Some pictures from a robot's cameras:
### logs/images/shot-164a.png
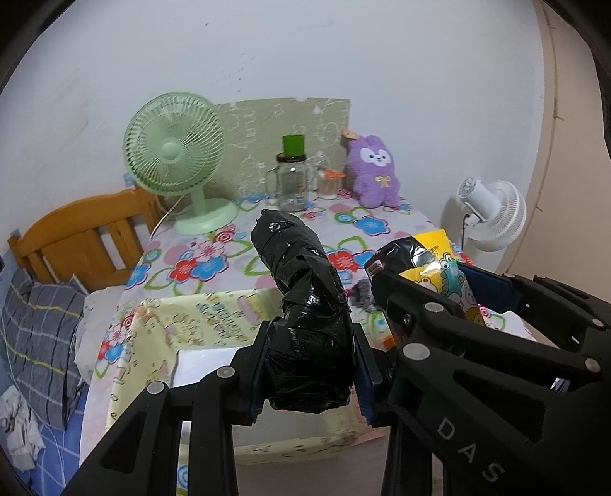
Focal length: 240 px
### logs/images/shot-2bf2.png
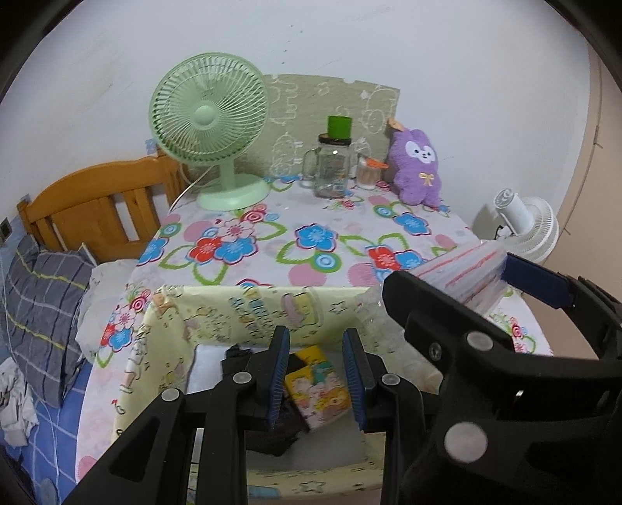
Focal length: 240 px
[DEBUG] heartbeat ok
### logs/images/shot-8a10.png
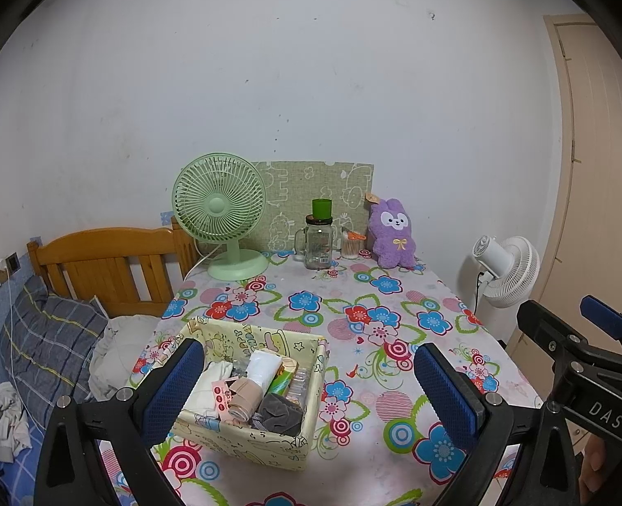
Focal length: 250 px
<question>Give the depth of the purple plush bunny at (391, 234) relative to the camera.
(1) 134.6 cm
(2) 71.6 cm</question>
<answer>(2)</answer>
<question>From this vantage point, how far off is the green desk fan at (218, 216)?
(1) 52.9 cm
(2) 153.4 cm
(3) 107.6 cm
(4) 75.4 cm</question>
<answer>(1)</answer>
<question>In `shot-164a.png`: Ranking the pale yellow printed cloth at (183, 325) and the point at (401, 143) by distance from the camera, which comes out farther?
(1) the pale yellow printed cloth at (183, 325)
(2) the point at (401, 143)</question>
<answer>(2)</answer>
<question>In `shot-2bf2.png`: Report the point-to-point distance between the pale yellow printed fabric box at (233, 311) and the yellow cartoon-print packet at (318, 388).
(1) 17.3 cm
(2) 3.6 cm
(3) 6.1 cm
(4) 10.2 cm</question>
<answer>(4)</answer>
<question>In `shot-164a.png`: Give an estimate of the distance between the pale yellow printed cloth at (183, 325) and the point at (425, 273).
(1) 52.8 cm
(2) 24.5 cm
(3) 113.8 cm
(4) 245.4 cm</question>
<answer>(2)</answer>
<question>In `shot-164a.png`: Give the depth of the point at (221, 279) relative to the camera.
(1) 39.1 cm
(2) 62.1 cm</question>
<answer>(1)</answer>
